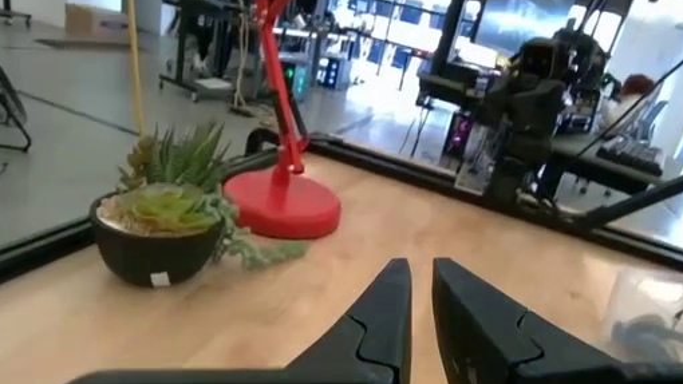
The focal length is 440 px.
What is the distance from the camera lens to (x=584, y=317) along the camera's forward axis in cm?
46.5

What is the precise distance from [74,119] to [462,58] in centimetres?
278.4

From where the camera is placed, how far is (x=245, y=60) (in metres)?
4.783

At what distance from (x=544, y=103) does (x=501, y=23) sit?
866mm

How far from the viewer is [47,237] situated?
38.1 cm

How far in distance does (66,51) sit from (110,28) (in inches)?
28.57

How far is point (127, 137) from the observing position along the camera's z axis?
299.2 centimetres

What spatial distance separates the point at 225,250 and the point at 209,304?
0.271ft

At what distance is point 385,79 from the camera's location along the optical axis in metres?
4.996

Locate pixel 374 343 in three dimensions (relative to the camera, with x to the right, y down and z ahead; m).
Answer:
(0.005, 0.023, 0.064)

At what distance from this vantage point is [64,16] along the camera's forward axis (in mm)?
5204

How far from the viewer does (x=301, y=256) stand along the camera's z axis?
1.567ft

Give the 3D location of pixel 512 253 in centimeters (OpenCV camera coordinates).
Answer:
(23.8, 8.6, 58.6)

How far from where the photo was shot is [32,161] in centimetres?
237.6

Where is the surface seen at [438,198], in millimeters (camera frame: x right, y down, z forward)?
(169, 12, 744)

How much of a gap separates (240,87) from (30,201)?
286.9 centimetres

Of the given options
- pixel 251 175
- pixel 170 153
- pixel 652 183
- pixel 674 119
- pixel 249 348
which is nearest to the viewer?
pixel 249 348

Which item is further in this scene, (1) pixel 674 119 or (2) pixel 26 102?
(1) pixel 674 119

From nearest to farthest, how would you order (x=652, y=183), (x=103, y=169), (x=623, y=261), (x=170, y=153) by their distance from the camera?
(x=170, y=153) → (x=623, y=261) → (x=652, y=183) → (x=103, y=169)

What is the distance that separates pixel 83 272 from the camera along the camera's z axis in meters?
0.382

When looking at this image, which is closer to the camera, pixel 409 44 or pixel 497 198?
pixel 497 198

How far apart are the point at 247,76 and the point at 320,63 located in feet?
3.016

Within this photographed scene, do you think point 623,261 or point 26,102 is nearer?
point 623,261
